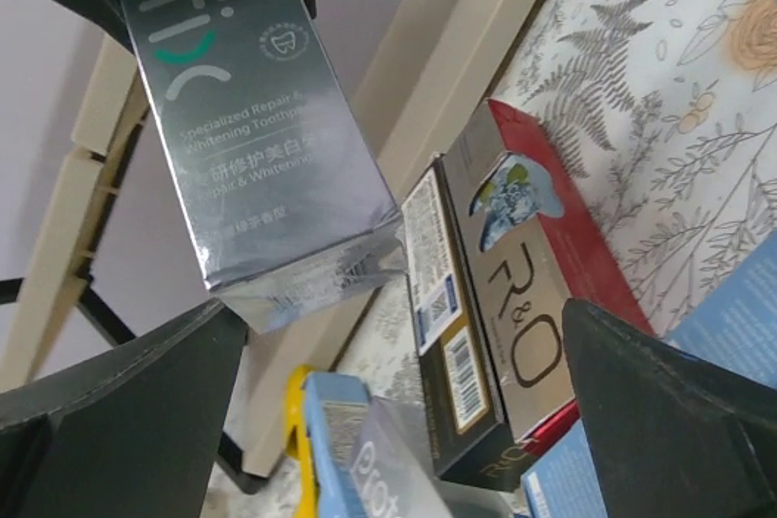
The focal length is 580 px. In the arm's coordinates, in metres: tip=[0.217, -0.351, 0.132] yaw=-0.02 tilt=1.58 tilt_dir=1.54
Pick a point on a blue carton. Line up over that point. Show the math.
Blue carton: at (336, 397)
Where the gripper would land: (403, 306)
Offset right in the image ≈ -0.224 m
Offset up in the image ≈ 0.088 m (as if seen from straight overhead; perspective puts the point's pixel below the landing spot)
Image right, in the arm's axes = (cos(yaw), sin(yaw)) = (cos(-0.02), sin(-0.02)) = (1.000, -0.020)
Image up, in the arm's axes = (-sin(yaw), cos(yaw)) = (0.020, 1.000)
Move = offset right · image right + offset up · image up = -0.224 · (1.000, -0.020) + 0.088 · (0.020, 1.000) = (-0.222, 0.092) m
New position = tip + move = (0.217, -0.351) + (-0.222, 0.092) = (-0.005, -0.259) m
Distance to move = √((-0.222)² + 0.092²) = 0.240 m
Lined up already (within 0.02 m)? 0.240 ≥ 0.02, so no
